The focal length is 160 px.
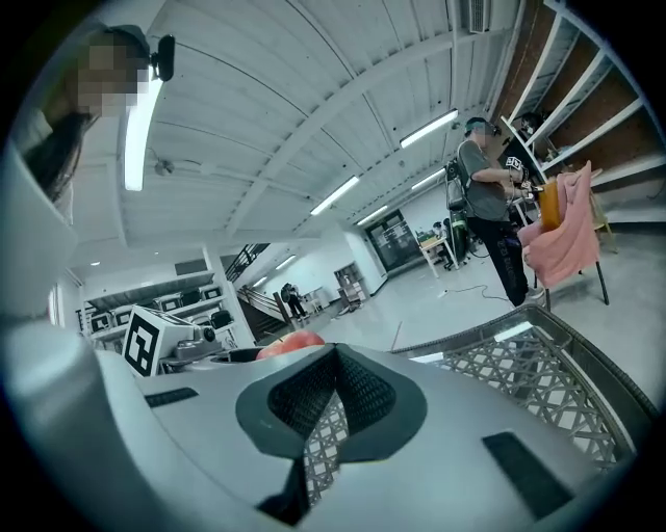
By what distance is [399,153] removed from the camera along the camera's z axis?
3.03 m

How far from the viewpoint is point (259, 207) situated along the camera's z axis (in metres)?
2.96

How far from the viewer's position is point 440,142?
10.110 ft

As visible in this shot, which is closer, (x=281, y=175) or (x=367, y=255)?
(x=281, y=175)

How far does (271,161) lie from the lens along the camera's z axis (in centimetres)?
199.2

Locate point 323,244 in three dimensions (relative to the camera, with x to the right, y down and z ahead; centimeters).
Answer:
(-40.0, -70.7, 496.7)

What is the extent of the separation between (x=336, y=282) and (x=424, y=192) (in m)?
4.42

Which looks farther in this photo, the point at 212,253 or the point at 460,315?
the point at 212,253

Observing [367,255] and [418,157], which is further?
[367,255]

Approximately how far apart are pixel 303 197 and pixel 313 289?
282.7 centimetres

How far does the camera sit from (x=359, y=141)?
239.7 cm

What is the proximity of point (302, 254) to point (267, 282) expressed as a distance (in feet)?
5.54

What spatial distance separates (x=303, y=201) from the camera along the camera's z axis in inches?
138.01

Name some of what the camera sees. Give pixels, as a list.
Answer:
- apple (297, 343)

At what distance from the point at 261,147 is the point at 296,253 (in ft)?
11.96

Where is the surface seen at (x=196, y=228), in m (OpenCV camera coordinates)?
(-2.705, -0.752, 2.407)

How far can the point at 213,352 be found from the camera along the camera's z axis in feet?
0.46

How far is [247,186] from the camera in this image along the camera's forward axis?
2.28m
